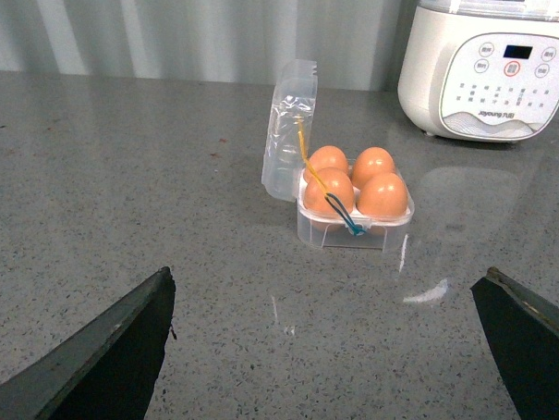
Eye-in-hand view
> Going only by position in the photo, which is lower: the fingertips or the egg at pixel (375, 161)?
The fingertips.
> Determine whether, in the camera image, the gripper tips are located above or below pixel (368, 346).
Above.
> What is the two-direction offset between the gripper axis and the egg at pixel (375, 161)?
Right by 0.069 metres, then down by 0.067 metres.
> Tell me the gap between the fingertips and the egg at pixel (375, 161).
0.255 metres.
